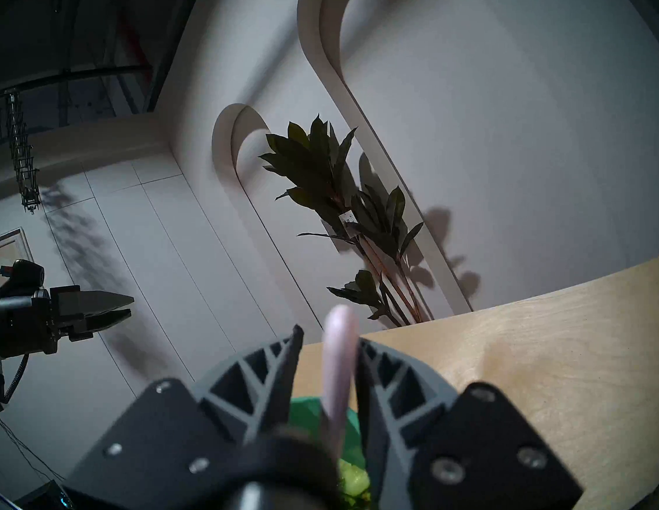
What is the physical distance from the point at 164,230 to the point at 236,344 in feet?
3.728

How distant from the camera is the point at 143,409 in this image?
64 mm

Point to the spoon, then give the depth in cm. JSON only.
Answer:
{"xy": [339, 366], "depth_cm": 8.9}

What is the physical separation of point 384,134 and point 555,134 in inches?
31.64

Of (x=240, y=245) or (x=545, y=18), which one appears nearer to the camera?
(x=545, y=18)

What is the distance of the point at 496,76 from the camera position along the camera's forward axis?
1.075 meters

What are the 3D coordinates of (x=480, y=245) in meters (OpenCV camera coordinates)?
(0.764, -0.045, 1.397)

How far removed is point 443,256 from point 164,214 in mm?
2214

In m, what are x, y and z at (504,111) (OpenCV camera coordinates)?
(0.745, -0.611, 1.114)

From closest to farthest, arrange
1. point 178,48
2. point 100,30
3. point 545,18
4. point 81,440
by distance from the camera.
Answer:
point 545,18 → point 81,440 → point 178,48 → point 100,30

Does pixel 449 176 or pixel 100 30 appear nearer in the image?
pixel 449 176

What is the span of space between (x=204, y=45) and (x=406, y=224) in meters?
1.907

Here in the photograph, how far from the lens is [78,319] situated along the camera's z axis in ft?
0.869

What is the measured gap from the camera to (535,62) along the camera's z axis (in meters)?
0.944

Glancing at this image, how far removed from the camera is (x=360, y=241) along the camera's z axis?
1493 mm

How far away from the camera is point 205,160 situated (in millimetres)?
2278

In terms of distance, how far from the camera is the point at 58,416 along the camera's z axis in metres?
1.398

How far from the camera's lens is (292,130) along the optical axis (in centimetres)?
121.9
